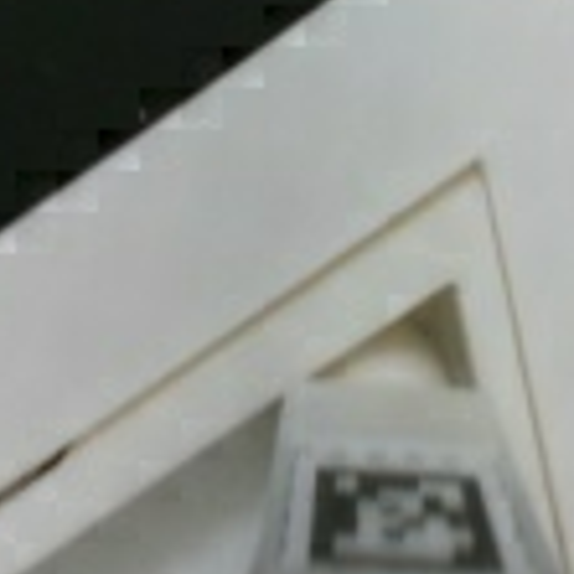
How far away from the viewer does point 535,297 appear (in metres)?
0.12

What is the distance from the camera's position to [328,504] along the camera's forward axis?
0.265ft

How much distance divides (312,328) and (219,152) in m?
0.02

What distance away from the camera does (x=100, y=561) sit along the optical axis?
158 millimetres

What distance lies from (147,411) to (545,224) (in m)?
0.06

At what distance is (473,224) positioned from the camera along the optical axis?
12.1cm

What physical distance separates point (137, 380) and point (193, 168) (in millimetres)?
20

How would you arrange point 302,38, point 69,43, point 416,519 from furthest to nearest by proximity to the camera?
point 69,43 > point 302,38 > point 416,519

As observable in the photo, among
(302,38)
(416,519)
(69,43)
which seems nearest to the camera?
(416,519)

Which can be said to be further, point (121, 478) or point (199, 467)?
point (199, 467)

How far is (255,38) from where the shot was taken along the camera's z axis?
0.15m

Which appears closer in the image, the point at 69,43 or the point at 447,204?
the point at 447,204

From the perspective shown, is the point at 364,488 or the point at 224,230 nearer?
the point at 364,488

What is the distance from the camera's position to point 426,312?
13.1 centimetres

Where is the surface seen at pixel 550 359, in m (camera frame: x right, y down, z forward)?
(0.040, 0.006, 0.121)

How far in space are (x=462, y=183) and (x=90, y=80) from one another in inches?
2.81

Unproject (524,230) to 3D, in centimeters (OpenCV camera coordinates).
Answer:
(3.6, -0.5, 12.0)

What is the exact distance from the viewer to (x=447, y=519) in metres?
0.08

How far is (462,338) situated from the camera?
4.89 inches

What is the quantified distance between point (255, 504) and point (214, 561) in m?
0.01

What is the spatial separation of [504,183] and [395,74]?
0.061 feet

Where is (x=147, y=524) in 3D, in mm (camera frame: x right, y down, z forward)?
(-26, 25, 157)

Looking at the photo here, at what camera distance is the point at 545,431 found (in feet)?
0.40
